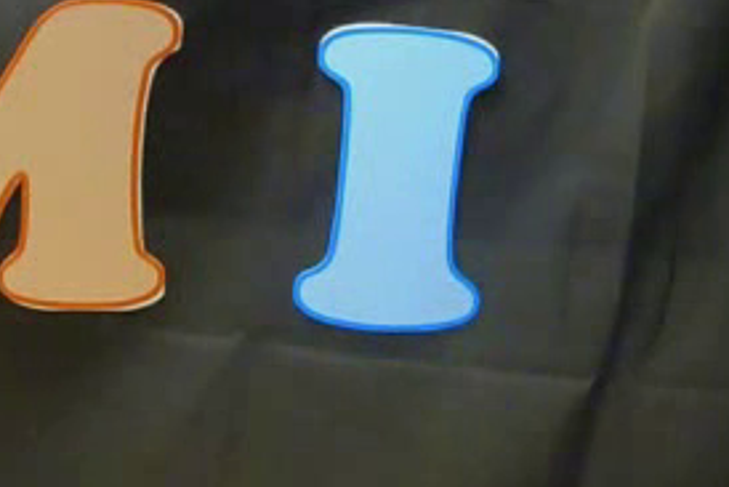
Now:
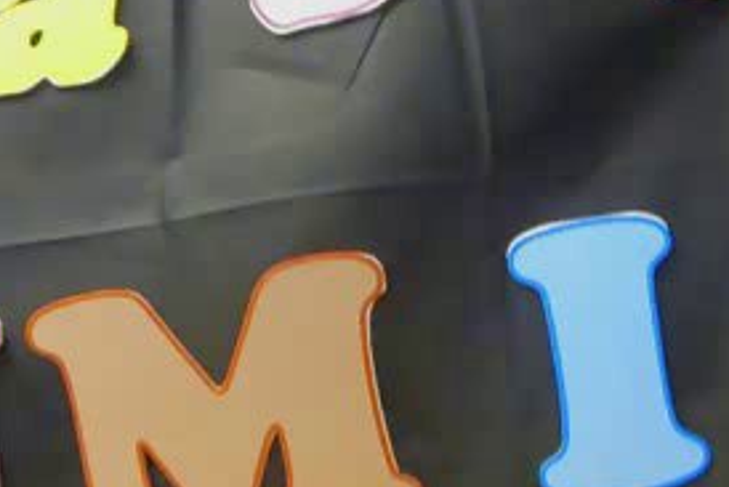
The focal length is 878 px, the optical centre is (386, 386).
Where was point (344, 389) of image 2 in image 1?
[106, 147]
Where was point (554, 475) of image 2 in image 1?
[310, 289]
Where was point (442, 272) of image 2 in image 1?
[245, 45]
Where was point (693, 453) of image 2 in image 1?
[461, 300]
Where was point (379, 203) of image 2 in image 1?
out of view
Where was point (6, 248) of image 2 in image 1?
out of view
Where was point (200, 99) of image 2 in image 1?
out of view
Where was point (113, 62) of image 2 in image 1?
out of view
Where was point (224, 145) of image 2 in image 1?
out of view
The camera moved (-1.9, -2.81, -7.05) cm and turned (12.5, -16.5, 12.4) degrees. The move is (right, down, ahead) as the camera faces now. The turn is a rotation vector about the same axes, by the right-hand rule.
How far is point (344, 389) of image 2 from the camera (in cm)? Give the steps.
Match in image 1: (106, 147)
Lens distortion: too large to triangulate
Estimated depth ~ 81.1 cm
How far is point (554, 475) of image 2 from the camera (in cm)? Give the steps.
Match in image 1: (310, 289)
Lens distortion: too large to triangulate
Estimated depth ~ 76.9 cm
